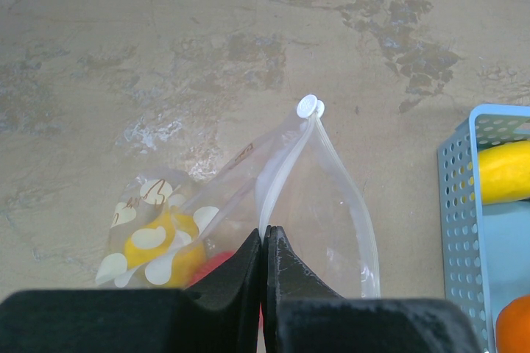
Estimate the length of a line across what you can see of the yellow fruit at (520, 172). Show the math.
Actual size ~ 5.9 cm
Endpoints: (517, 142), (524, 198)
Apparent size = sqrt((524 - 517)**2 + (198 - 142)**2) = 56 px
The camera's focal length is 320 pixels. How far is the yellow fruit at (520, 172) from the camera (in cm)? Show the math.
Depth = focal length * actual size / apparent size = 320 * 5.9 / 56 = 33.7 cm
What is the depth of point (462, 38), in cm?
41.6
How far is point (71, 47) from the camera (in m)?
0.39
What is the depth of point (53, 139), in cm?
36.4
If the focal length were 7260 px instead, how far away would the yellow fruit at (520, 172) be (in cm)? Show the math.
Depth = focal length * actual size / apparent size = 7260 * 5.9 / 56 = 764.9 cm
